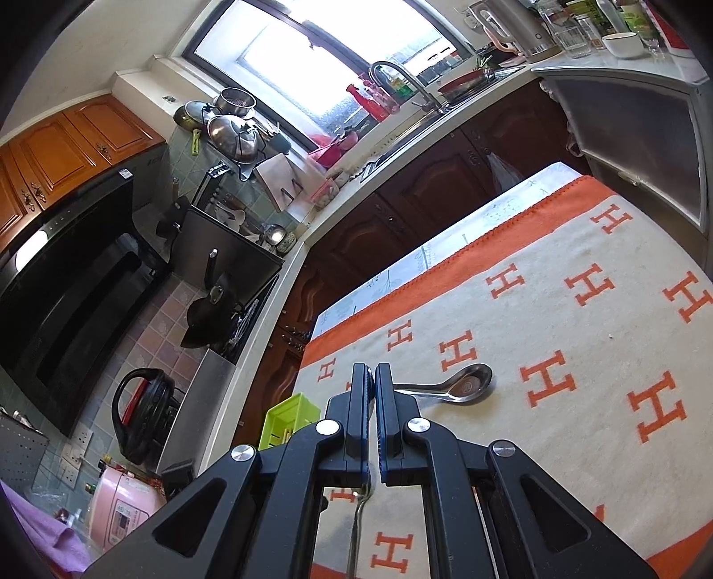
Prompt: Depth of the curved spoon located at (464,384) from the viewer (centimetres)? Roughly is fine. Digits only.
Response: 27

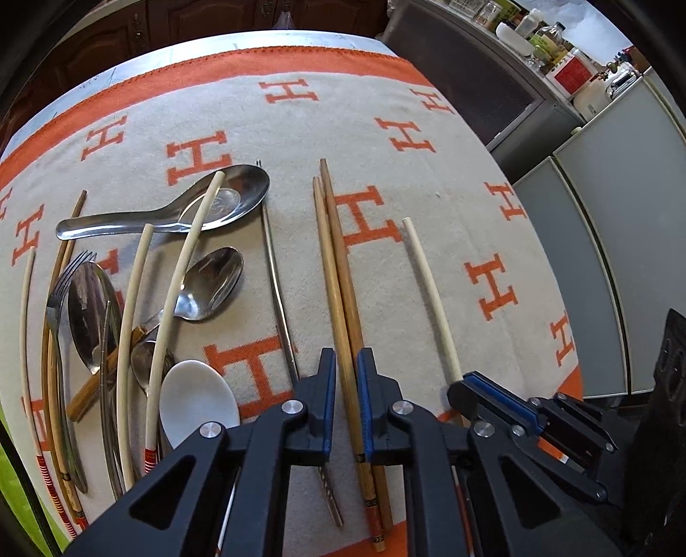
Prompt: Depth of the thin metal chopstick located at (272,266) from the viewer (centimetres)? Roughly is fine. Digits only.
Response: 14

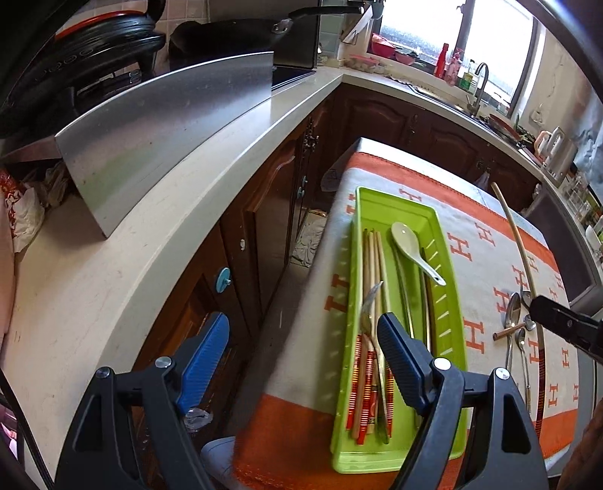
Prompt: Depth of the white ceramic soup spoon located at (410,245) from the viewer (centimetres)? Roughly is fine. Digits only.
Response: 27

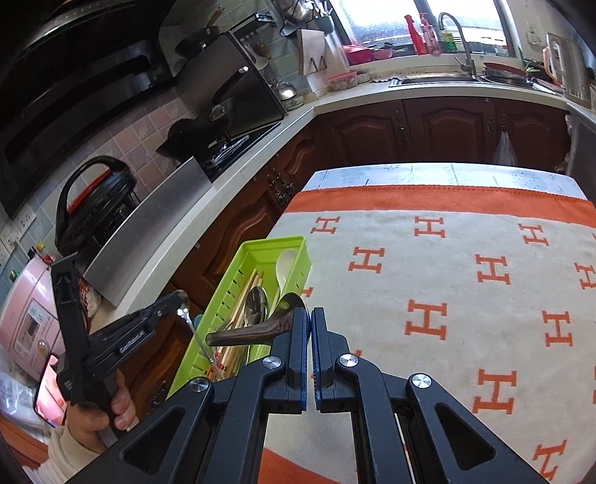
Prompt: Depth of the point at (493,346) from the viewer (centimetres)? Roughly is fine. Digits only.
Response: 16

